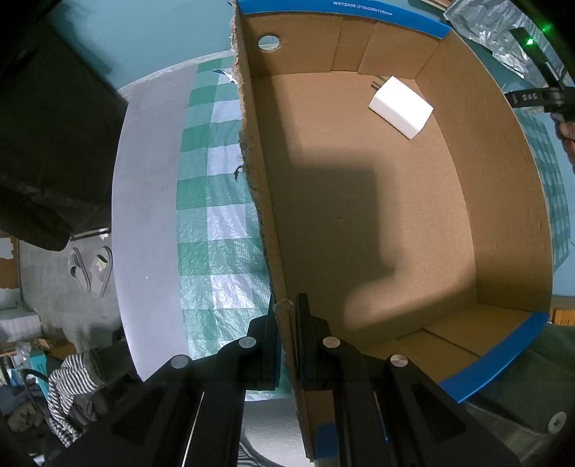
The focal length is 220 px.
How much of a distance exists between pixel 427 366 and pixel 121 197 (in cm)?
31.6

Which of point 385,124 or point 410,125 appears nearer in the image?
point 410,125

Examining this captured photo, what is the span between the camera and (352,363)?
65mm

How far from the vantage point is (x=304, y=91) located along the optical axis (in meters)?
0.20

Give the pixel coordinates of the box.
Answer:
[503, 216]

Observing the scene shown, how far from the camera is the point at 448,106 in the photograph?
0.17 metres

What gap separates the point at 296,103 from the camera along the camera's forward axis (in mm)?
193

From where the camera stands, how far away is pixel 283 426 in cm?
17.1

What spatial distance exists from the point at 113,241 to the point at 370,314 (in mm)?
266

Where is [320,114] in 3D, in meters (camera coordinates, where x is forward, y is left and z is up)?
(0.192, -0.034, 0.127)

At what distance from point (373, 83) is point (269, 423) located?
0.40 m

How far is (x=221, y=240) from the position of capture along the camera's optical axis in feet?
0.60

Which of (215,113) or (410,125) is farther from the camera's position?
(215,113)

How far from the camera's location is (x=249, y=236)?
18.4cm

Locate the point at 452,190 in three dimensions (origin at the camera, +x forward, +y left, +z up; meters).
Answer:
(0.189, -0.186, 0.057)

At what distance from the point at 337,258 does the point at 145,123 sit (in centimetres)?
25.8

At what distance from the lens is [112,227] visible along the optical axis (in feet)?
0.60
